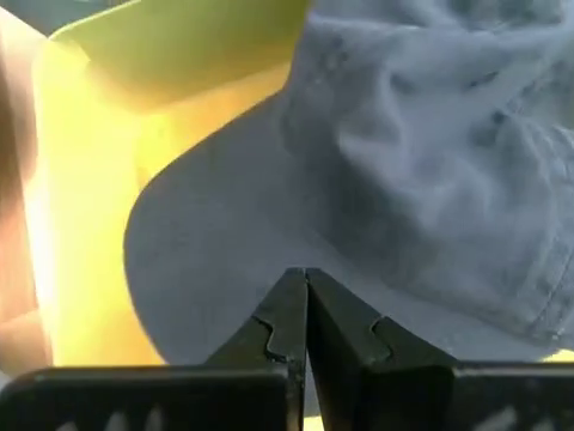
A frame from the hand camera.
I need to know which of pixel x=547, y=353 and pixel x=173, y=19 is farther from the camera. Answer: Pixel x=173, y=19.
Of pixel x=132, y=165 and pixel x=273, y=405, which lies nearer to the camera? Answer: Pixel x=273, y=405.
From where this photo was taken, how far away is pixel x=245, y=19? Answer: 0.199 m.
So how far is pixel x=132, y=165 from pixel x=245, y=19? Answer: 0.102 m.
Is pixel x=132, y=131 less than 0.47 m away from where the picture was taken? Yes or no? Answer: Yes.
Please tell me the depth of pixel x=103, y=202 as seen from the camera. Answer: 0.186 m.
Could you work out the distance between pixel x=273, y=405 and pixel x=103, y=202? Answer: 0.177 m.
